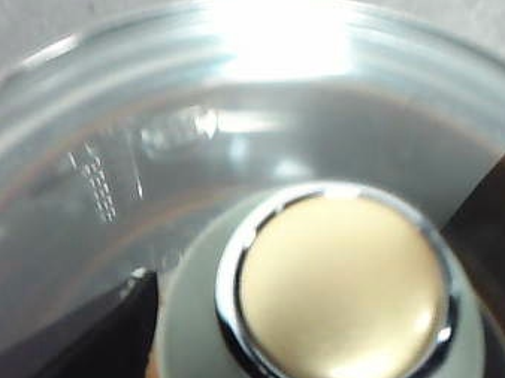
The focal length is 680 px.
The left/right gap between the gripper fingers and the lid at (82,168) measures 8.1 cm left.
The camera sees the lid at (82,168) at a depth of 21.0 cm.
